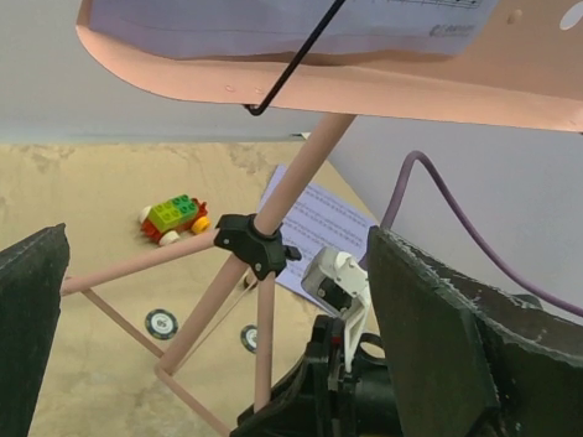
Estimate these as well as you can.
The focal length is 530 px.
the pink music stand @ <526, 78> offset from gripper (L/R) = Right by 0.196 m.
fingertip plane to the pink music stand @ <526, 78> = 0.186 m.
